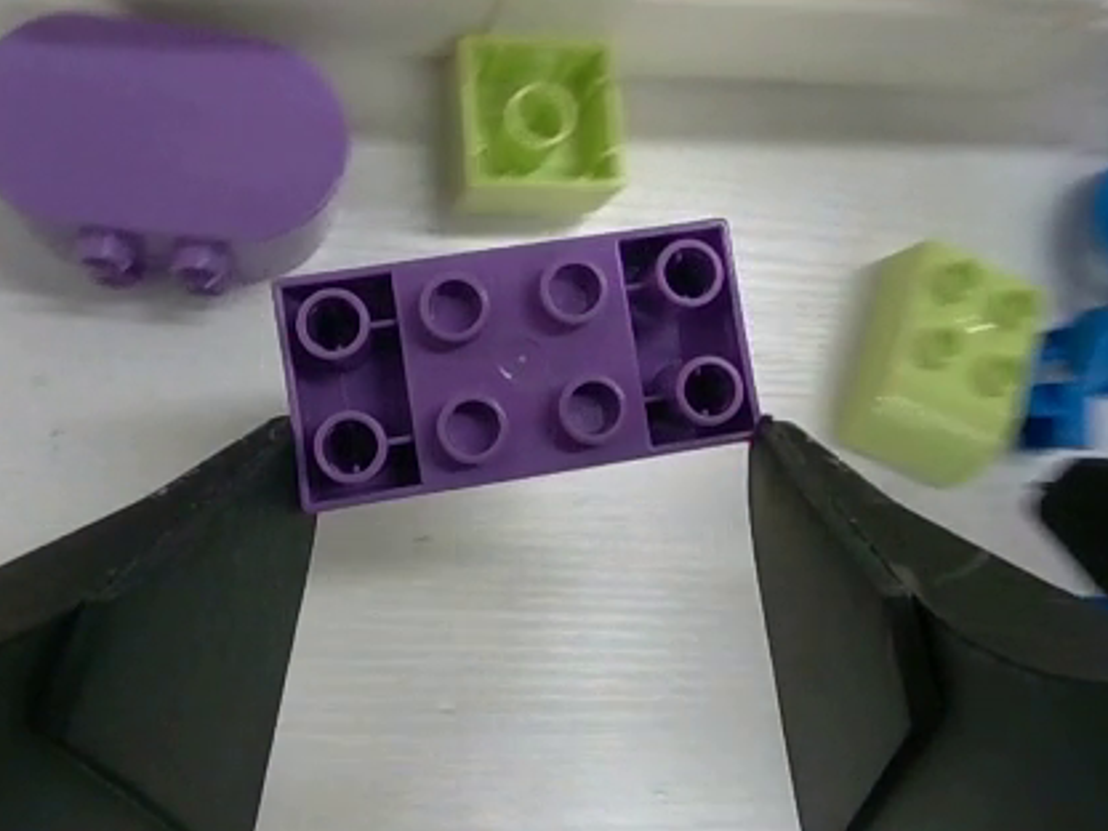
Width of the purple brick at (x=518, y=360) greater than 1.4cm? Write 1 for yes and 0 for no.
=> 1
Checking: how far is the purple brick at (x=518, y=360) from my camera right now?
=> approx. 5.5in
